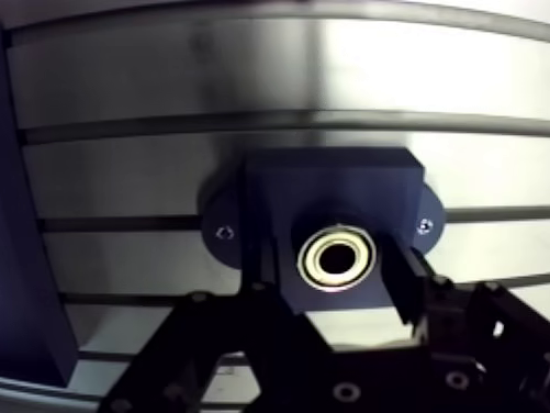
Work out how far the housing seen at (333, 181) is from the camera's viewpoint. Somewhere near 17.0 centimetres.
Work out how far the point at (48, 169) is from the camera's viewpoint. Somewhere near 18.7 centimetres.
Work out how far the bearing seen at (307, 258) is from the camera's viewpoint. Somewhere near 17.6 centimetres.
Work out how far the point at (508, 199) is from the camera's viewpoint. Somewhere near 20.4 centimetres.
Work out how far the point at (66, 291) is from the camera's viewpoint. Somewhere near 22.2 centimetres.
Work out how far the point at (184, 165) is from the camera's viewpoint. Somewhere near 19.0 centimetres.
